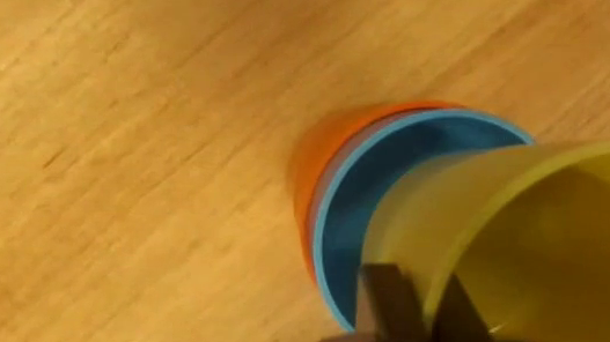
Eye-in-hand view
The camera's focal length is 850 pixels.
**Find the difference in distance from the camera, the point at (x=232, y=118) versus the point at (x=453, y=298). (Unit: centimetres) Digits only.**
18.3

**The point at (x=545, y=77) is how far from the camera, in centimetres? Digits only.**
35.6

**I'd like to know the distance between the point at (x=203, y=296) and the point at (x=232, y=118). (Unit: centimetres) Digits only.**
7.5

